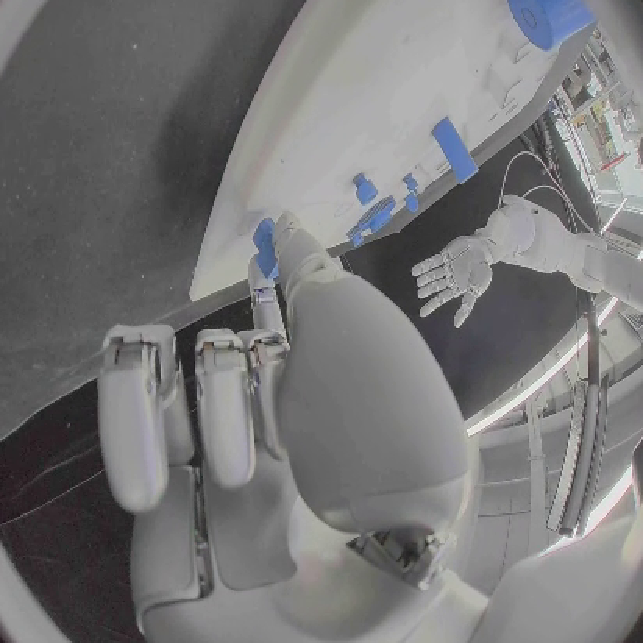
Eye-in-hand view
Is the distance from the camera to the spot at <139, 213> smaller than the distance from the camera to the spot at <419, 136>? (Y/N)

Y.

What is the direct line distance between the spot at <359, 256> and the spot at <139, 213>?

1.124 metres.

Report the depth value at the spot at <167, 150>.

0.052 metres.

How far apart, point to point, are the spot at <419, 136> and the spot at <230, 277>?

0.183 metres.

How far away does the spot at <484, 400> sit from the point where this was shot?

1.040 metres.

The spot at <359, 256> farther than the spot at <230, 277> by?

0.941 metres.

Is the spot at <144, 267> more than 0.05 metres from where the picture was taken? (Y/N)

Y.

